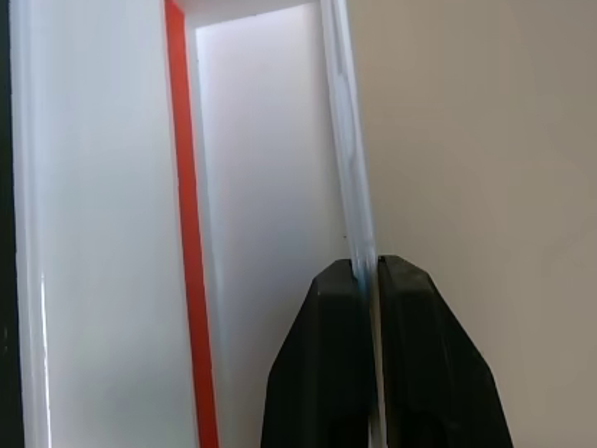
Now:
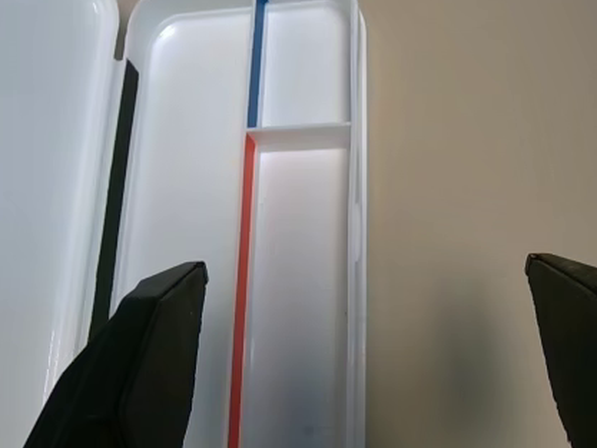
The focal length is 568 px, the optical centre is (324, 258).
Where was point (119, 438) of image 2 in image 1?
on the gripper
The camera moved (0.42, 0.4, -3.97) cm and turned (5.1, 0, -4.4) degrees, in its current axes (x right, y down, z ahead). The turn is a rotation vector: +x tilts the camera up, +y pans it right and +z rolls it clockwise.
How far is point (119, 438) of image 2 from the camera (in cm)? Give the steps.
In image 1: it moves with the camera, so can't triangulate
Estimated depth ~ 7.9 cm
